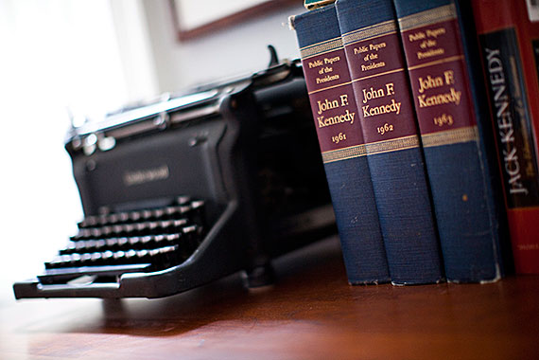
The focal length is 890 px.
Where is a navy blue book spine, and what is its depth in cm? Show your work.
Location: (341, 145)
Endpoints: (313, 10), (370, 281)
Span in pixels = sqrt((370 - 313)^2 + (281 - 10)^2) = 277 px
Real span ≈ 28.9 cm
Depth = focal length * real span / span in pixels = 890 * 28.9 / 277 = 92.9 cm
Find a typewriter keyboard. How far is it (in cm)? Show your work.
Location: (130, 243)
Endpoints: (40, 277), (202, 220)
Span in pixels = sqrt((202 - 40)^2 + (277 - 220)^2) = 172 px
Real span ≈ 20.3 cm
Depth = focal length * real span / span in pixels = 890 * 20.3 / 172 = 105.0 cm
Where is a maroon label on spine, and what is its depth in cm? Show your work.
Location: (439, 77)
Endpoints: (429, 25), (447, 129)
Span in pixels = sqrt((447 - 429)^2 + (129 - 25)^2) = 106 px
Real span ≈ 10.1 cm
Depth = focal length * real span / span in pixels = 890 * 10.1 / 106 = 84.8 cm
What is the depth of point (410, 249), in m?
0.897
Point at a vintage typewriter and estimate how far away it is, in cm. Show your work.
Location: (192, 191)
Endpoints: (13, 285), (314, 129)
Span in pixels = sqrt((314 - 13)^2 + (285 - 129)^2) = 339 px
Real span ≈ 41.2 cm
Depth = focal length * real span / span in pixels = 890 * 41.2 / 339 = 108.2 cm
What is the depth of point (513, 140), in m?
0.860
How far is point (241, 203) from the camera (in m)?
1.040
